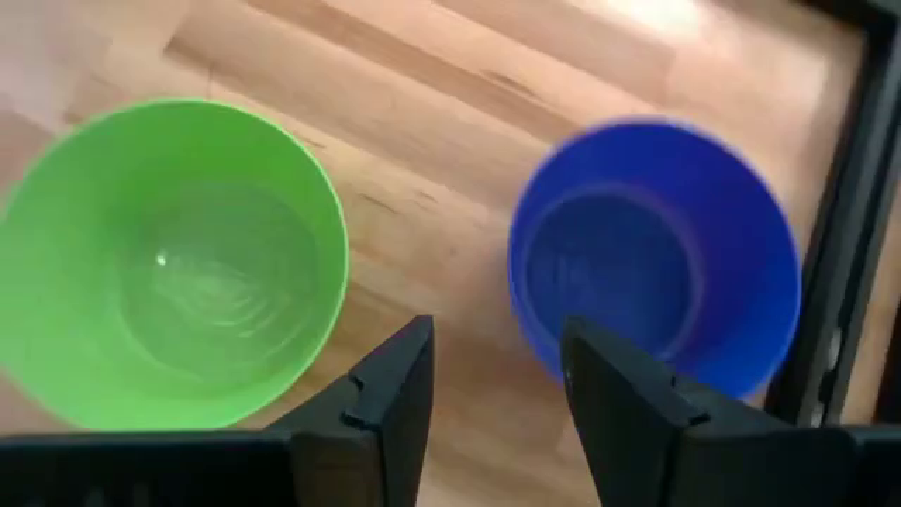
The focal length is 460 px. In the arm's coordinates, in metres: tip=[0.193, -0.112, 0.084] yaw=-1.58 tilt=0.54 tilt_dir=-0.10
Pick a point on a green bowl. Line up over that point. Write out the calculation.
Green bowl: at (171, 261)
Where the gripper would land: (468, 334)
Error right in the picture ≈ -0.132 m
Error up in the picture ≈ 0.032 m
Picture right, in the arm's axes = (cos(yaw), sin(yaw)) = (cos(-1.58), sin(-1.58)) = (-0.009, -1.000)
Picture up, in the arm's axes = (-sin(yaw), cos(yaw)) = (1.000, -0.009)
Move = error right × picture right + error up × picture up = -0.132 × (-0.009, -1.000) + 0.032 × (1.000, -0.009) = (0.033, 0.132) m
New position = tip + move = (0.193, -0.112) + (0.033, 0.132) = (0.226, 0.020) m
Length of the move = √(0.033² + 0.132²) = 0.136 m
Lined up already (within 0.02 m)? 0.136 ≥ 0.02, so no
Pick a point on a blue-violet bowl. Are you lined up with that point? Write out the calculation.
Blue-violet bowl: at (655, 254)
Where the gripper would land: (468, 334)
Error right in the picture ≈ 0.091 m
Error up in the picture ≈ 0.039 m
Picture right, in the arm's axes = (cos(yaw), sin(yaw)) = (cos(-1.58), sin(-1.58)) = (-0.009, -1.000)
Picture up, in the arm's axes = (-sin(yaw), cos(yaw)) = (1.000, -0.009)
Move = error right × picture right + error up × picture up = 0.091 × (-0.009, -1.000) + 0.039 × (1.000, -0.009) = (0.038, -0.091) m
New position = tip + move = (0.193, -0.112) + (0.038, -0.091) = (0.231, -0.203) m
Length of the move = √(0.038² + (-0.091)²) = 0.099 m
Lined up (within 0.02 m)? 0.099 ≥ 0.02, so no
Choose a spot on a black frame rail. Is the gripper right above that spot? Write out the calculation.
Black frame rail: at (845, 240)
Where the gripper would land: (468, 334)
Error right in the picture ≈ 0.198 m
Error up in the picture ≈ 0.049 m
Picture right, in the arm's axes = (cos(yaw), sin(yaw)) = (cos(-1.58), sin(-1.58)) = (-0.009, -1.000)
Picture up, in the arm's axes = (-sin(yaw), cos(yaw)) = (1.000, -0.009)
Move = error right × picture right + error up × picture up = 0.198 × (-0.009, -1.000) + 0.049 × (1.000, -0.009) = (0.047, -0.198) m
New position = tip + move = (0.193, -0.112) + (0.047, -0.198) = (0.240, -0.310) m
Length of the move = √(0.047² + (-0.198)²) = 0.204 m
Lined up (within 0.02 m)? 0.204 ≥ 0.02, so no
